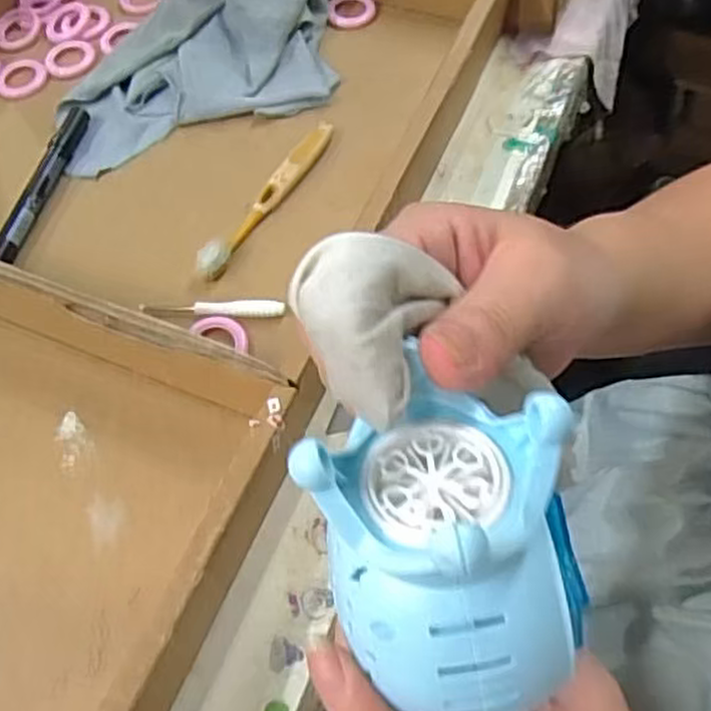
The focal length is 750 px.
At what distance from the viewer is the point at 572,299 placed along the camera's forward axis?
0.218 m

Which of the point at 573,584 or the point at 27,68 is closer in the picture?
the point at 573,584

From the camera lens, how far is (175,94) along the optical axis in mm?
500

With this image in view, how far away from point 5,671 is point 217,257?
0.776 feet

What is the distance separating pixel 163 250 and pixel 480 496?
31.9 cm

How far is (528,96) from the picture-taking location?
0.510m

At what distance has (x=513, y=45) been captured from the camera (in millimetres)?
535

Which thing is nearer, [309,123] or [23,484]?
[23,484]

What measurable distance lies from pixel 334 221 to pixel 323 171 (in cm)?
3.7

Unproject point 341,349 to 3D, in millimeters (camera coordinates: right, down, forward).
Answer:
(-4, -2, 183)

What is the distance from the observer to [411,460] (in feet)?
0.635

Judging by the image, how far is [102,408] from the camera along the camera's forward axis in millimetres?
403

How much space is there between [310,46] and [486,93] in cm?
12.7

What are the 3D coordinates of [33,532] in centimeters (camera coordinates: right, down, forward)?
(-16.2, 8.9, 37.0)

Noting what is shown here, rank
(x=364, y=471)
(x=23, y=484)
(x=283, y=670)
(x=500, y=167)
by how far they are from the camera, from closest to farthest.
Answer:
(x=364, y=471)
(x=283, y=670)
(x=23, y=484)
(x=500, y=167)

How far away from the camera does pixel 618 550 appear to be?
0.381m

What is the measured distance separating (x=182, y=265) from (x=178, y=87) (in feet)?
0.465

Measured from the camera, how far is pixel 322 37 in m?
0.533

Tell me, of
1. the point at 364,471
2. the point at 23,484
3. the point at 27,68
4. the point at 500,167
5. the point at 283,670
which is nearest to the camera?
the point at 364,471

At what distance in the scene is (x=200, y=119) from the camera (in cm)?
49.5

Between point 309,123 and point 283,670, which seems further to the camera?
point 309,123

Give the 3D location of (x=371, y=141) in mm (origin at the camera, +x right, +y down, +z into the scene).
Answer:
(10, -138, 486)

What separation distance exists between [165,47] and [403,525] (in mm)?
438
